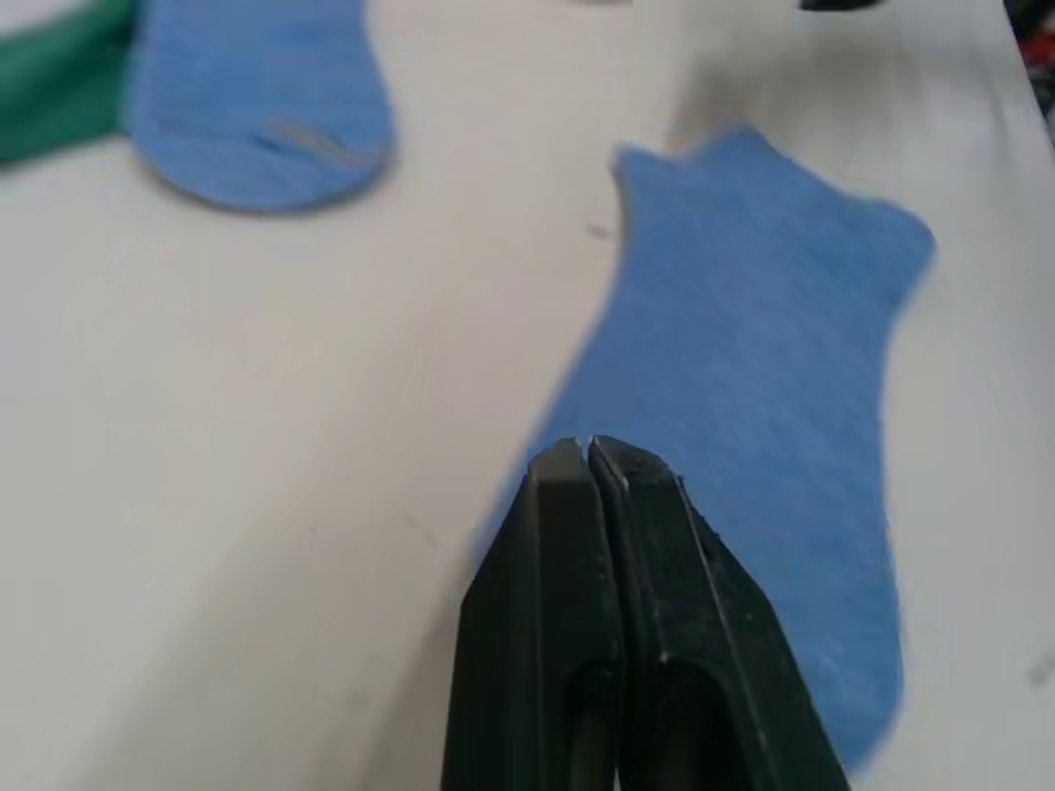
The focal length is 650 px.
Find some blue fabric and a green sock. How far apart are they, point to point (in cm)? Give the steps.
Blue fabric: at (257, 102), depth ≈ 23.3 cm
Green sock: at (60, 66), depth ≈ 22.2 cm
Difference across the image ≈ 6.5 cm
Depth difference = 23.3 − 22.2 = 1.1 cm
Total distance = √(difference across the image² + depth difference²) = √(6.5² + 1.1²) = 6.6 cm
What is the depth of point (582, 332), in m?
0.18
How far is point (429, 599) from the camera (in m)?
0.13
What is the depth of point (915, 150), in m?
0.27
